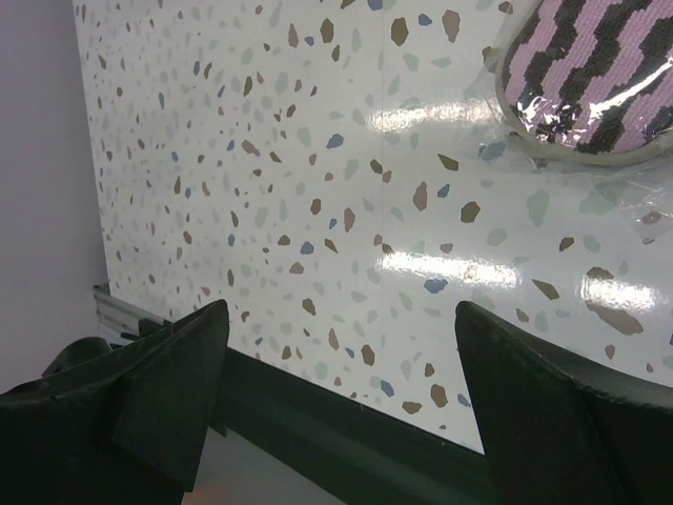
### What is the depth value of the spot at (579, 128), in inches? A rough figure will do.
7 inches

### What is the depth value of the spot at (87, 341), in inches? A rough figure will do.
20 inches

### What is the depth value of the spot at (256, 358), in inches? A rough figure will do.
19 inches

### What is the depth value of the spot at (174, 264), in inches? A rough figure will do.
22 inches

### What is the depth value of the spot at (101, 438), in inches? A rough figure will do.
3 inches

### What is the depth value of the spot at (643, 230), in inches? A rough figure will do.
9 inches

